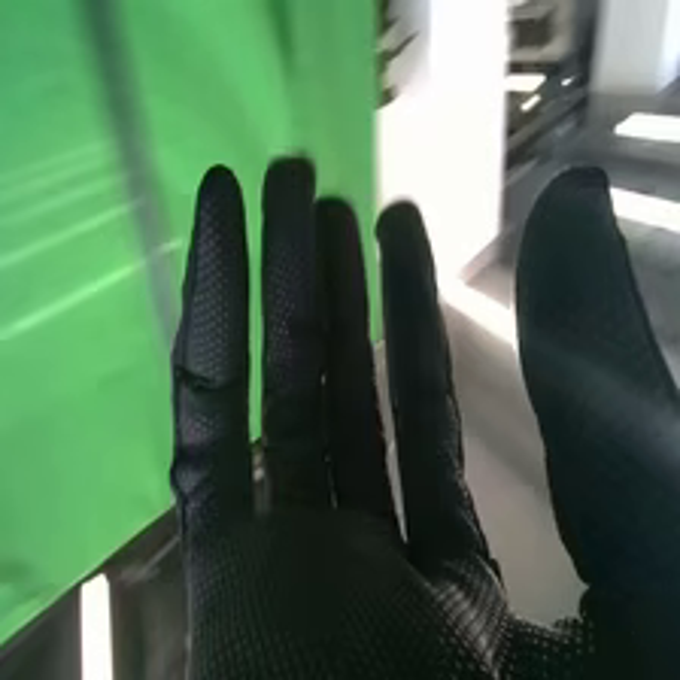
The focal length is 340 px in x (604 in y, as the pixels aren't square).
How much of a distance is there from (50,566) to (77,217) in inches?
23.07

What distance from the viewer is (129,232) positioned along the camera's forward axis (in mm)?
978

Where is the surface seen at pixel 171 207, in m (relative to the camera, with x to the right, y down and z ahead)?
(-0.524, -0.223, 1.041)

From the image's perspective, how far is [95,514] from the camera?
104.9 centimetres

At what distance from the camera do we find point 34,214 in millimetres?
839

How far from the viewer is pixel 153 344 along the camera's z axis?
3.532 ft

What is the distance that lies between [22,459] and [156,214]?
502 millimetres

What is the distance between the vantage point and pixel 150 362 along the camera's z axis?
1.08 m

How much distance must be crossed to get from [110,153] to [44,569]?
704 millimetres

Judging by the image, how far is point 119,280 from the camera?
0.98 meters

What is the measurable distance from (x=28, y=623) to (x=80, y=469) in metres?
0.29

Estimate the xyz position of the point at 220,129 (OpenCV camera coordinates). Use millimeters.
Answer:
(-382, -364, 1058)

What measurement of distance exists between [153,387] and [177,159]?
414 millimetres

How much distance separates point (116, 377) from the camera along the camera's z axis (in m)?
1.02

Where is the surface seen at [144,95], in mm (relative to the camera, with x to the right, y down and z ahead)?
(-549, -376, 937)

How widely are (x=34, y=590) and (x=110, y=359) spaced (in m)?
0.43

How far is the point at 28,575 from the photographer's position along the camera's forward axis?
0.97m

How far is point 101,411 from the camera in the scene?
39.71 inches
